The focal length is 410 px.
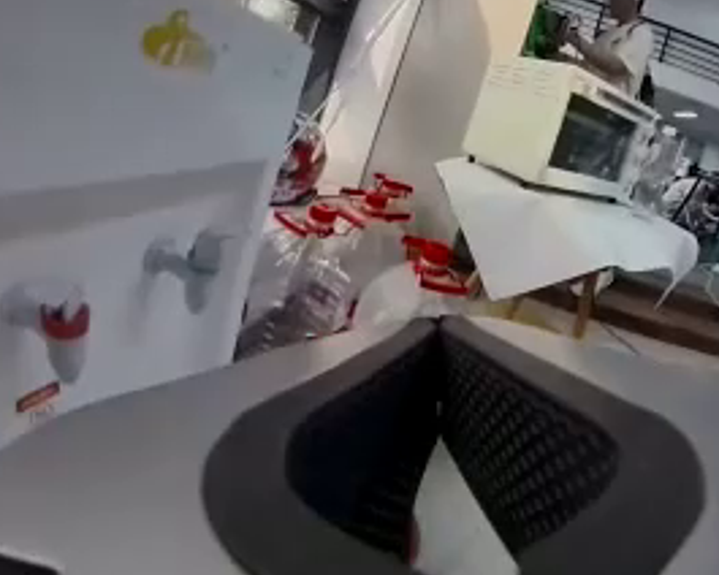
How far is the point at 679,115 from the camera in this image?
4.67 m

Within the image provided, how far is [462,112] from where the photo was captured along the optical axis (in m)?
1.32

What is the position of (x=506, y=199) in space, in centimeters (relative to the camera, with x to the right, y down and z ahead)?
(29.6, -16.8, 79.4)

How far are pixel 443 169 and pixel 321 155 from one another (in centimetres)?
45.7

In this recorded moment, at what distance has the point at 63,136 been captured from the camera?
0.16 m

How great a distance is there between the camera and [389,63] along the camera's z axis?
4.383 feet

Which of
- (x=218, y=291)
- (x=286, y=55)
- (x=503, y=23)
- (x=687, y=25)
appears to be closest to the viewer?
(x=286, y=55)

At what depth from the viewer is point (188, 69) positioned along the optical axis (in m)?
0.20

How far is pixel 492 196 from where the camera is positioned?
0.81 metres

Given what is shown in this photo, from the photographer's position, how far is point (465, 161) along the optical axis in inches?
37.17

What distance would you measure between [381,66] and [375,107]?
15.6 centimetres

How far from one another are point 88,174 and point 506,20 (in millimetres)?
1425

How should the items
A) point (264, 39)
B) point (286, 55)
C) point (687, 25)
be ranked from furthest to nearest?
1. point (687, 25)
2. point (286, 55)
3. point (264, 39)

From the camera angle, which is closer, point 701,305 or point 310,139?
point 310,139

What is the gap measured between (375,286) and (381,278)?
23 mm

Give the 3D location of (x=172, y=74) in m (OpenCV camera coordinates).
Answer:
(-0.102, -0.102, 0.189)

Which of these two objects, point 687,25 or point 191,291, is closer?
point 191,291

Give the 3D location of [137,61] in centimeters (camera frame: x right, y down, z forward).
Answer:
(-11.0, -9.7, 16.6)

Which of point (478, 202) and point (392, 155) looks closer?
point (478, 202)

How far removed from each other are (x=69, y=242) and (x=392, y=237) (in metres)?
0.99

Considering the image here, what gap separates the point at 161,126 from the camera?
205mm

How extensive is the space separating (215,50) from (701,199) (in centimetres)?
550.6

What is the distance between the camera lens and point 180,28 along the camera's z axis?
0.574 feet
